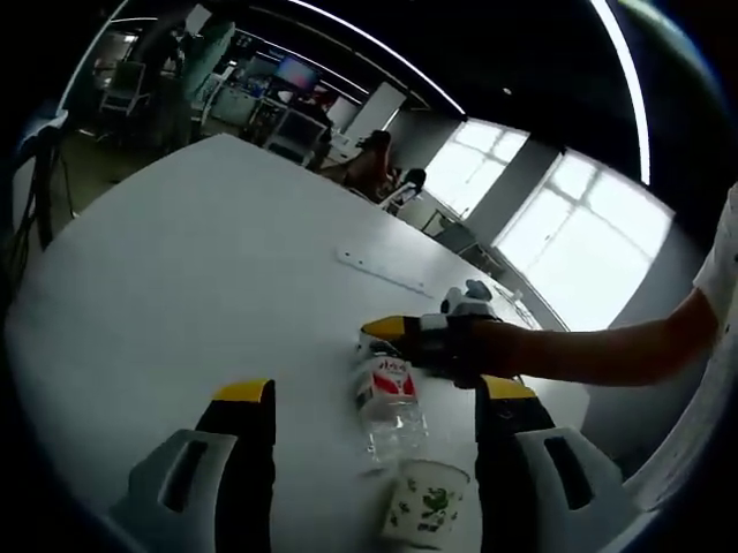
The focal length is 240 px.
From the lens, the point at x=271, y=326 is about 0.25 m away.
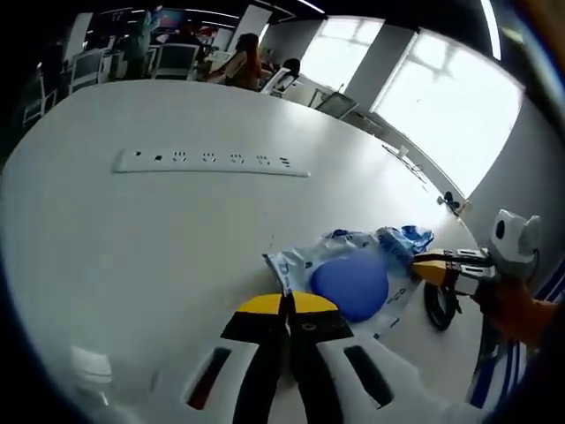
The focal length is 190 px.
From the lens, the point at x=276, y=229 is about 0.20 m away.
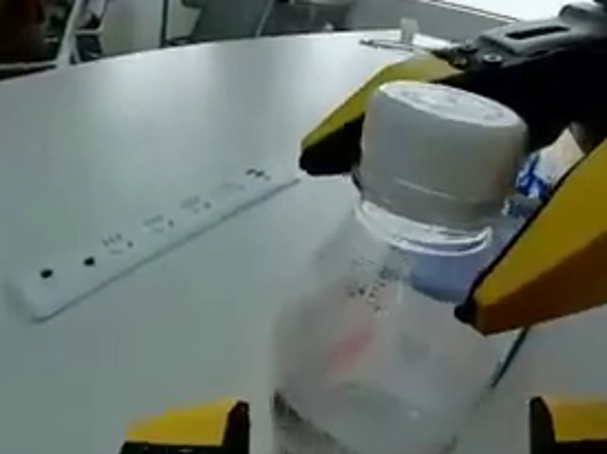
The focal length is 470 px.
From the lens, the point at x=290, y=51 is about 1.09 m away.
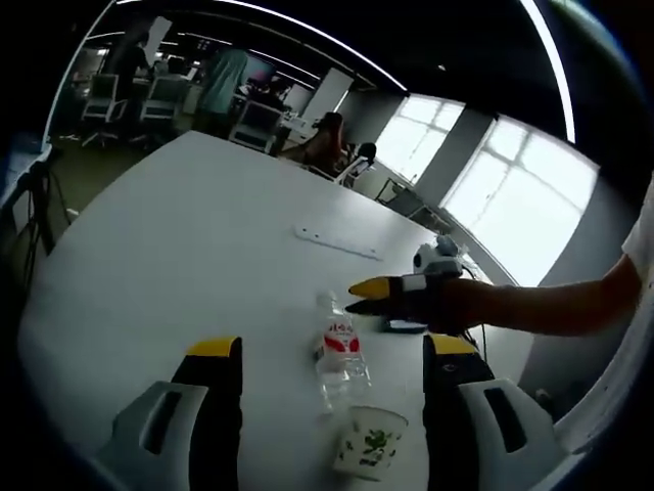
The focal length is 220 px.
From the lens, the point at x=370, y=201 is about 1.21 m away.
